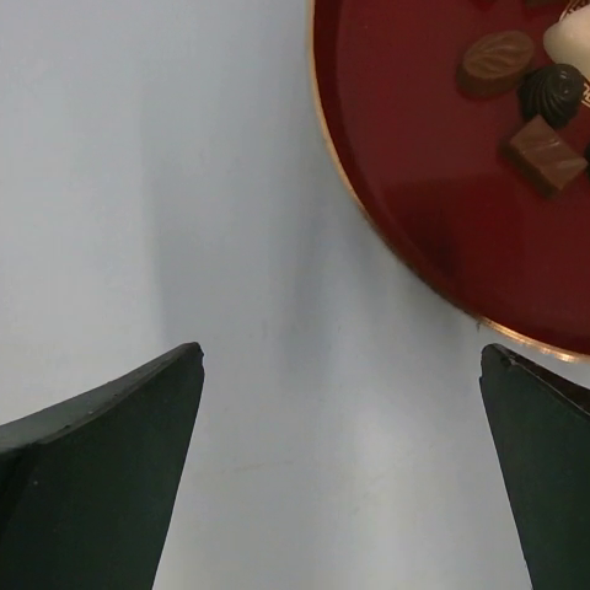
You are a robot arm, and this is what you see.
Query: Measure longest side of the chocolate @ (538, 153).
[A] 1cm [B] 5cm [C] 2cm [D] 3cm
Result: D
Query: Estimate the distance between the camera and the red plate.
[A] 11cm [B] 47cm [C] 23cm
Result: C
